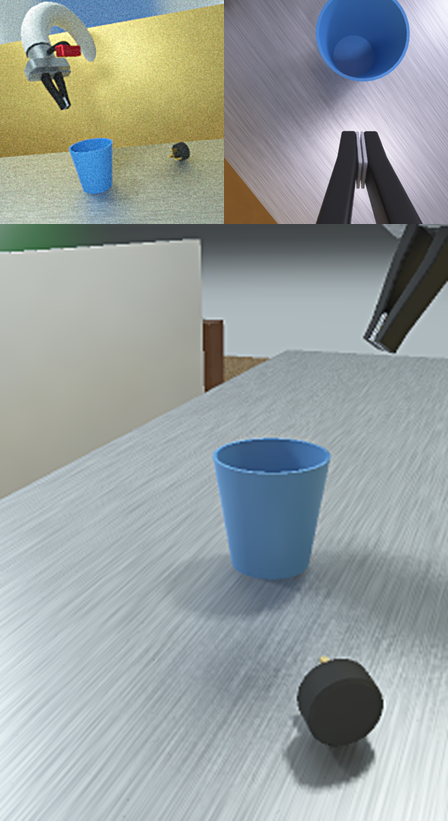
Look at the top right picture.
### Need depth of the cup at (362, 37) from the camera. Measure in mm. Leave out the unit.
271

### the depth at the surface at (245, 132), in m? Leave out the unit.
0.280

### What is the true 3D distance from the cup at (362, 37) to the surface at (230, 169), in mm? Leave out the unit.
681

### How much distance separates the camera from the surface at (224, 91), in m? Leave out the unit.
0.277

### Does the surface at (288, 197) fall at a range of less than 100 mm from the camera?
no

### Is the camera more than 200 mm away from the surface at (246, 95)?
yes

